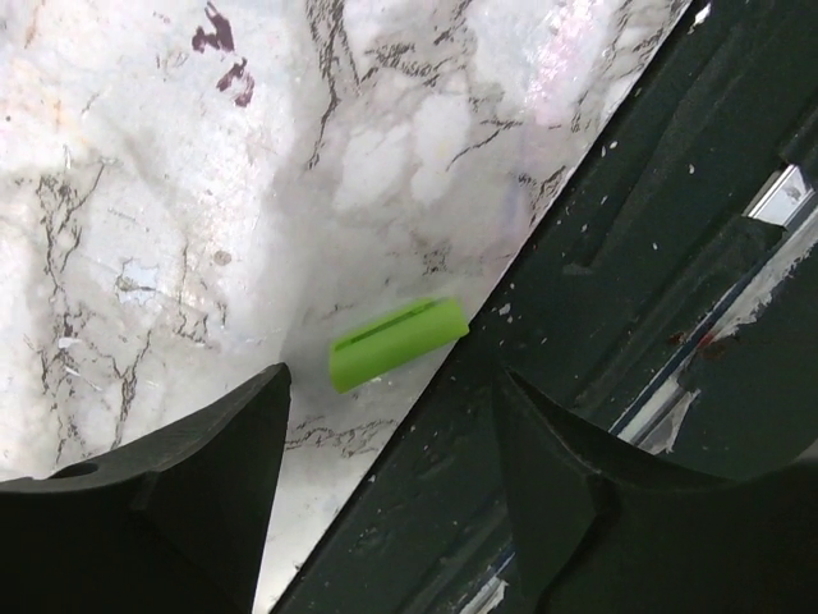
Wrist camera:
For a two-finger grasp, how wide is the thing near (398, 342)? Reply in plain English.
Width-wise, the thing near (398, 342) comes in at 1.4 centimetres.
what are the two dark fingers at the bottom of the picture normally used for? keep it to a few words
gripping and picking things up
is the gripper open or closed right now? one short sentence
the gripper is open.
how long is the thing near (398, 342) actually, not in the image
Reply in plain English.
The physical length of the thing near (398, 342) comes to roughly 4.2 centimetres.
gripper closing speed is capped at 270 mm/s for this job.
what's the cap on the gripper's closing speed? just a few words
270 mm/s
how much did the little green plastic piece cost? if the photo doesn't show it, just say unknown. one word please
unknown
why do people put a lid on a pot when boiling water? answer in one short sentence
a lid keeps the heat in so the water boils faster.
